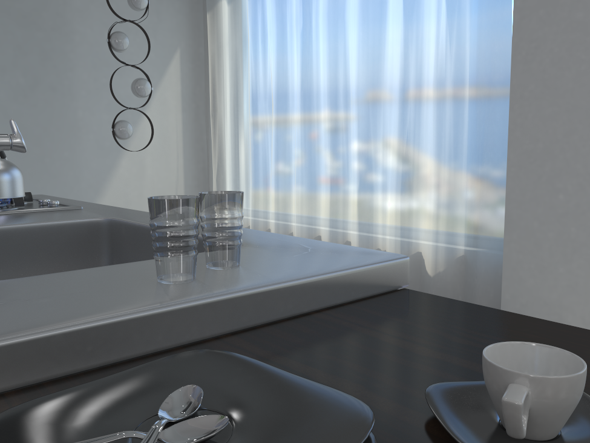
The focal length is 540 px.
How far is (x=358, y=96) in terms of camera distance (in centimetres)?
377

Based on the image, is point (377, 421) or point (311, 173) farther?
point (311, 173)

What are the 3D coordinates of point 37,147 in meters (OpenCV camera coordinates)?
(-2.16, -0.62, 4.49)

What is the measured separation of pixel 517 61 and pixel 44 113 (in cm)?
367

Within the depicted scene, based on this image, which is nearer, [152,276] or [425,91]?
[152,276]

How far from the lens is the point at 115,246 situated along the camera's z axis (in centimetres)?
158

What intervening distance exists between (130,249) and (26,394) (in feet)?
3.29

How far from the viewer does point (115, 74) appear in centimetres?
486

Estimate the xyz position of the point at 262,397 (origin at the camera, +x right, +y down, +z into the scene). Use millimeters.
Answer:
(-26, 139, 423)

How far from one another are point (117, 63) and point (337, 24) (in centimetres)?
214

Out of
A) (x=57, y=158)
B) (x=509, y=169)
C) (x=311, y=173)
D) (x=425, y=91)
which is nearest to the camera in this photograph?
(x=509, y=169)

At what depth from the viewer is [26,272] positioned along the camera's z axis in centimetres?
147

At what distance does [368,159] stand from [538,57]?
51.8 inches

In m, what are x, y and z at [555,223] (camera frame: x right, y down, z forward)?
(1.34, 0.01, 2.77)

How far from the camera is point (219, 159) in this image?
5.23 meters

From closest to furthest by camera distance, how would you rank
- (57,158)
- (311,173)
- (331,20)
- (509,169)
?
1. (509,169)
2. (331,20)
3. (311,173)
4. (57,158)

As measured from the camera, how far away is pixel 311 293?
0.80 meters

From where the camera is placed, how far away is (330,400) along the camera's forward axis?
0.41 meters

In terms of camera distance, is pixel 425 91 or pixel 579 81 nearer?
pixel 579 81

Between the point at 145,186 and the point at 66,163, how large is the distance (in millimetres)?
756

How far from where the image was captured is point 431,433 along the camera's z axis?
1.48 ft

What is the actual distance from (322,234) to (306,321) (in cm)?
348

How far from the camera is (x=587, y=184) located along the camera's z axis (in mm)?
2641
